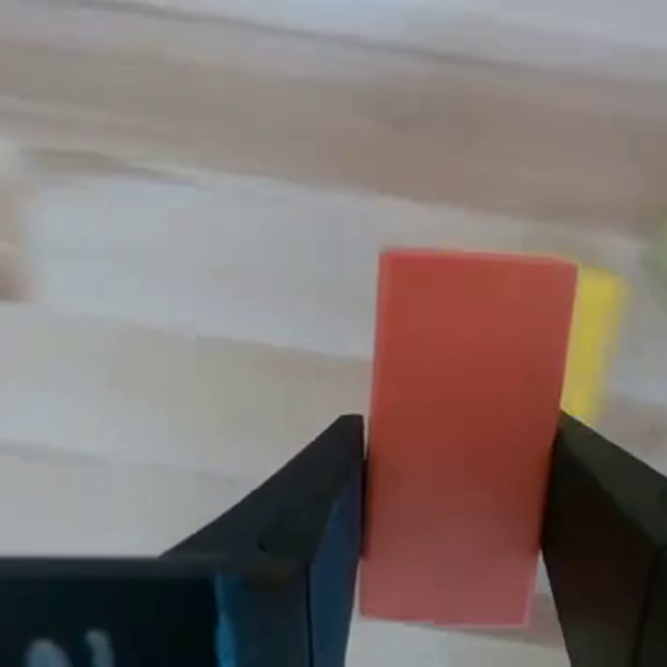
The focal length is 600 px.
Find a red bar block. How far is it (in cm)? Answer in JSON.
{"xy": [475, 306], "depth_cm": 8.9}
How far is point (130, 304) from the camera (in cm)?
16.8
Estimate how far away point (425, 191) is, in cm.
15.5
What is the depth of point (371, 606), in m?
0.100
